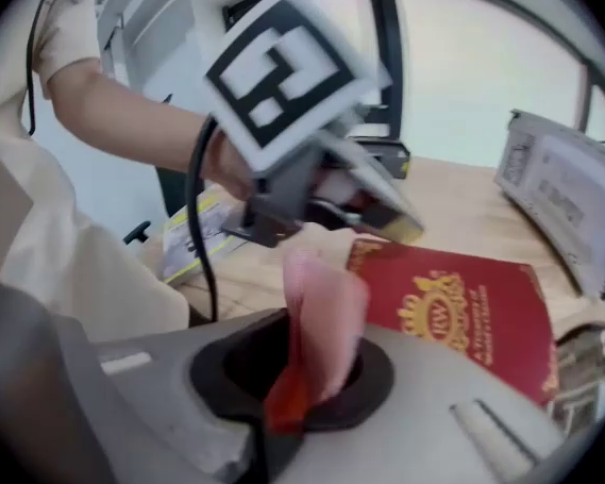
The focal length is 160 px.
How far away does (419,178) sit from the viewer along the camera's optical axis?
15.74 inches

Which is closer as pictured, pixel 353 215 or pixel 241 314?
pixel 353 215

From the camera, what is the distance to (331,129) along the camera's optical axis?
0.233 feet

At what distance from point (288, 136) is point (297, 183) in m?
0.022

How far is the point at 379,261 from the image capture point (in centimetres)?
16.9

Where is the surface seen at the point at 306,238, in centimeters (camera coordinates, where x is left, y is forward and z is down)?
(-0.8, 28.6, -0.6)

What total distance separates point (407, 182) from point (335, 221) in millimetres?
411

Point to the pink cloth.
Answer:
(321, 316)

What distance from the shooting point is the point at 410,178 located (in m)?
0.405

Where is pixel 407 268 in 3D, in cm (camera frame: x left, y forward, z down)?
(-11.3, 15.6, 3.0)

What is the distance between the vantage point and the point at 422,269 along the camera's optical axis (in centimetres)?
15.1

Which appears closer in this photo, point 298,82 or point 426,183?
point 298,82

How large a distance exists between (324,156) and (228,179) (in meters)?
0.084

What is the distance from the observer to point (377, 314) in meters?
0.132

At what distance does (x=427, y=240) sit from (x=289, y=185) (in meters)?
0.274

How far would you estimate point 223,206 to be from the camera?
0.397 m

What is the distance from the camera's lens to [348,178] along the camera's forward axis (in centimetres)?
8.8
